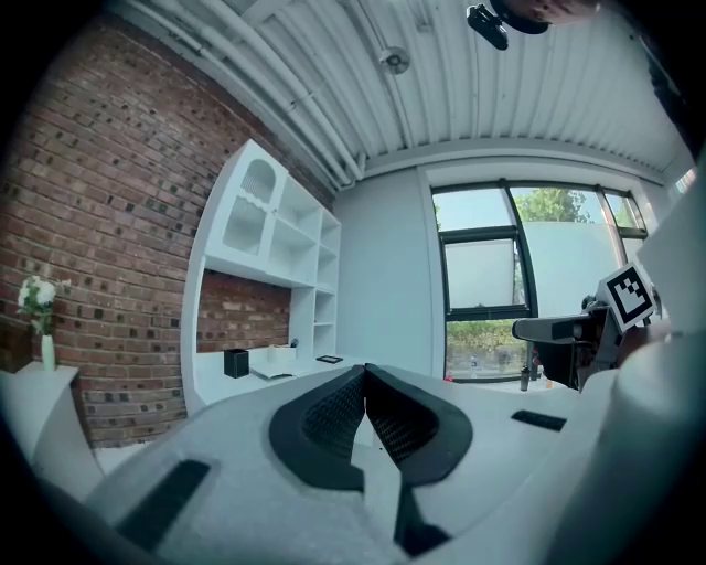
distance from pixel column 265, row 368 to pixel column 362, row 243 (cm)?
136.9
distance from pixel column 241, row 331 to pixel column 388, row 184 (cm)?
196.3
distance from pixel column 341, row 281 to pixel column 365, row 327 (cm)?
51.4
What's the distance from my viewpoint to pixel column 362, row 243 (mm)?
1682
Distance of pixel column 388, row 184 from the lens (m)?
1.721
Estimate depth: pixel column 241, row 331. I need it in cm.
87.9
